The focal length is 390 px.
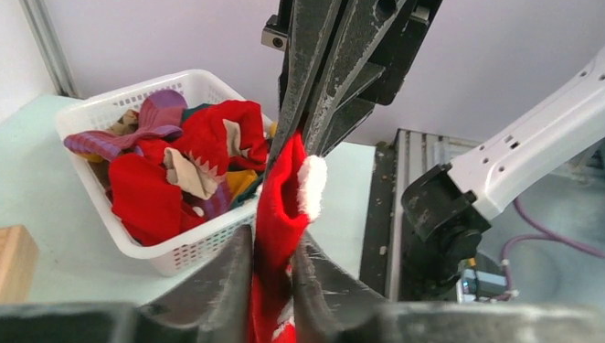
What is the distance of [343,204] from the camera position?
613mm

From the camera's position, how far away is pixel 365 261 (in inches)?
21.21

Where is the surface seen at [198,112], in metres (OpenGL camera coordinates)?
(-0.168, 0.096, -0.629)

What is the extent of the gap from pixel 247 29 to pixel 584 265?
630 millimetres

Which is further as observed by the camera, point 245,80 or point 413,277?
point 245,80

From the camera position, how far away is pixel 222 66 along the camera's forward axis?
756mm

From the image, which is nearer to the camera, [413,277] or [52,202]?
[413,277]

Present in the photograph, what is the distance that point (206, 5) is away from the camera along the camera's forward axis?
685 millimetres

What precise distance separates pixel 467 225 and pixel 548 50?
0.379 metres

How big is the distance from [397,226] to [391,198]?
69 mm

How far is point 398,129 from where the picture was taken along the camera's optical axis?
0.770 meters

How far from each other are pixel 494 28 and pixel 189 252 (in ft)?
1.824

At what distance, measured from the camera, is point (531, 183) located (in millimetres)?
409

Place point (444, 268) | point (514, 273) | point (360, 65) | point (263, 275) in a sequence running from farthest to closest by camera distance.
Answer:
1. point (514, 273)
2. point (444, 268)
3. point (360, 65)
4. point (263, 275)

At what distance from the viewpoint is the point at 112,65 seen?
801 millimetres

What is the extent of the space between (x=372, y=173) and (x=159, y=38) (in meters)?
0.474

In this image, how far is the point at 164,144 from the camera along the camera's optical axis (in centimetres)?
51.1

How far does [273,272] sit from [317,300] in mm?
42

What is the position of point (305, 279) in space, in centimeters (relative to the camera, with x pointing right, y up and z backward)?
(0.1, -2.6, -9.3)

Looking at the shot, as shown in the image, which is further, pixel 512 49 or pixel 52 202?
pixel 512 49

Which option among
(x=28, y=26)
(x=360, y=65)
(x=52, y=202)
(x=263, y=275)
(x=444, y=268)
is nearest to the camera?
(x=263, y=275)

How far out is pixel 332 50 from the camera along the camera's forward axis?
15.5 centimetres

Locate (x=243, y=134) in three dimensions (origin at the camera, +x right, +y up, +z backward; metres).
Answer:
(-0.083, 0.050, -0.544)
